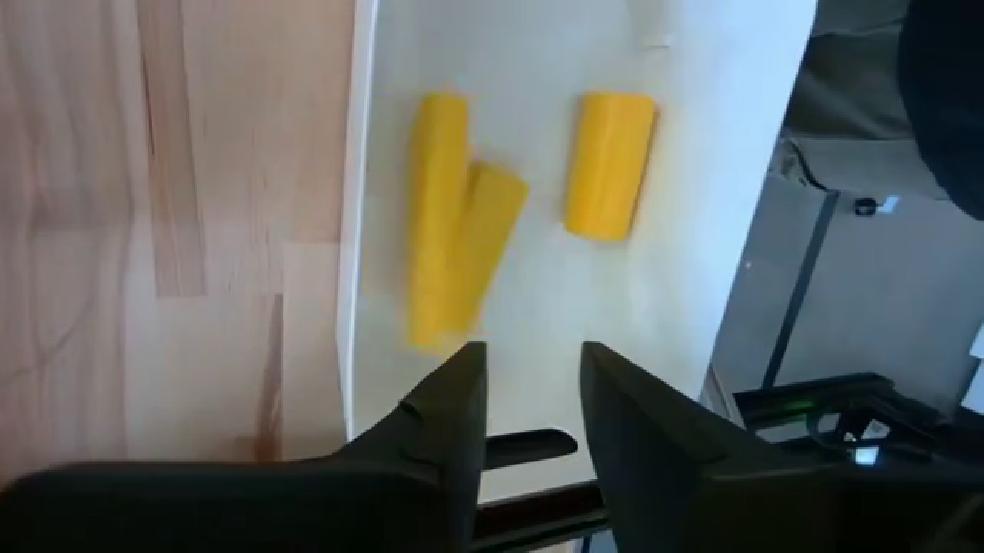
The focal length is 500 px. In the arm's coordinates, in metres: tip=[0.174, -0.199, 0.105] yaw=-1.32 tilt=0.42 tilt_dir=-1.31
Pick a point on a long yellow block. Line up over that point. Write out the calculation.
Long yellow block: at (497, 197)
Spot straight below the gripper: (403, 238)
Offset right in the picture: about 0.041 m
Offset up in the picture: about 0.016 m
Picture right, in the arm's axes = (cos(yaw), sin(yaw)) = (cos(-1.32), sin(-1.32)) = (0.248, -0.969)
Picture up, in the arm's axes = (-sin(yaw), cos(yaw)) = (0.969, 0.248)
Move = offset right * picture right + offset up * picture up = 0.041 * (0.248, -0.969) + 0.016 * (0.969, 0.248) = (0.026, -0.036) m
New position = tip + move = (0.174, -0.199) + (0.026, -0.036) = (0.200, -0.235) m
Distance to move = sqrt(0.026^2 + (-0.036)^2) = 0.044 m
Lined up before the move (within 0.02 m)? 0.044 >= 0.02, so no
